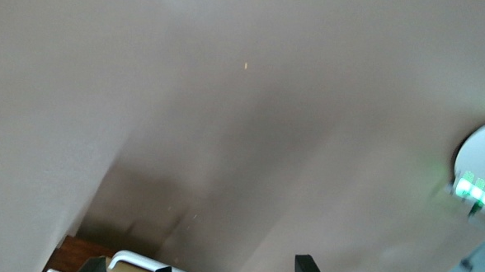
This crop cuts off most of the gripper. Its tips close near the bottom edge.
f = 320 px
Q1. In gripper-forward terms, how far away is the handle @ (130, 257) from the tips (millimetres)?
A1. ~320 millimetres

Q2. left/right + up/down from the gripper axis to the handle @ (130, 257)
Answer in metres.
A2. left: 0.131 metres, then down: 0.154 metres

